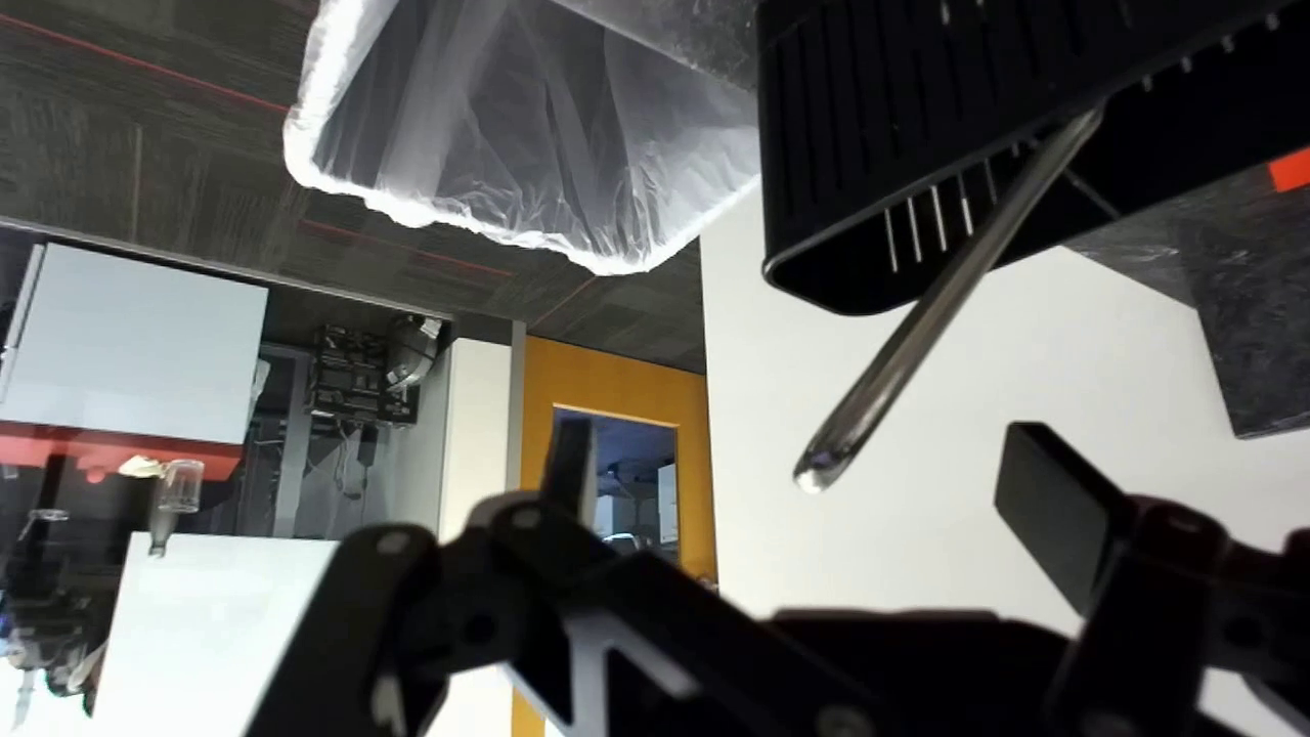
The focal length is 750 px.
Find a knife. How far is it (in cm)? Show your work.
Location: (943, 298)
Edges: (803, 489), (1076, 116)
Apparent span = sqrt((1076 - 803)^2 + (489 - 116)^2) = 462 px
Actual span ≈ 11.4 cm
Depth = focal length * actual span / apparent span = 750 * 11.4 / 462 = 18.5 cm
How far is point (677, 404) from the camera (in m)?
3.269
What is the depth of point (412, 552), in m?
0.105
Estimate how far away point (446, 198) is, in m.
0.712
